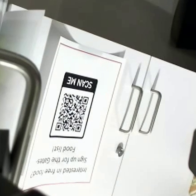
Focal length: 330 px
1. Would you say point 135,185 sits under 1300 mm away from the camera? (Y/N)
Y
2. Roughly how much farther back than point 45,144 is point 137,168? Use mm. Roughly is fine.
246 mm
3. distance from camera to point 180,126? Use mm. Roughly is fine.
938 mm
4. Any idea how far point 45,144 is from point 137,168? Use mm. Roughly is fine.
320 mm
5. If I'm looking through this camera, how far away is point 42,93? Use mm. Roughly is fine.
562 mm
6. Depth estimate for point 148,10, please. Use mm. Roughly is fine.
1281 mm
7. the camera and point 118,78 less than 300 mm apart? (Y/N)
N
